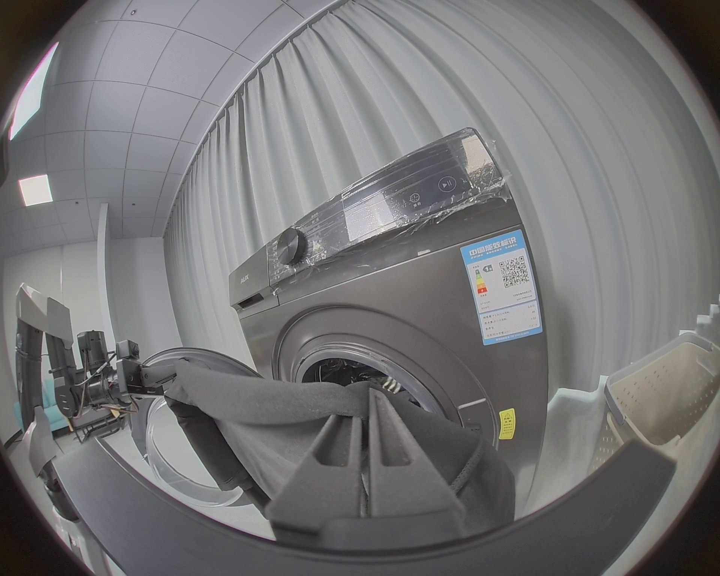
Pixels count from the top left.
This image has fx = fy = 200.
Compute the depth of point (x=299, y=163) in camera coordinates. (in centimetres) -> 90.4 cm
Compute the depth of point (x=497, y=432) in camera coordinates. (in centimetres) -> 18.5 cm
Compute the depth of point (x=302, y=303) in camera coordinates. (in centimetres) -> 31.1 cm
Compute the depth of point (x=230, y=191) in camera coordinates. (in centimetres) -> 123.6 cm
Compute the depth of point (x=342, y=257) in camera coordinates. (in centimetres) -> 25.5 cm
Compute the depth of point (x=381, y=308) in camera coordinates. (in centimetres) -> 24.4 cm
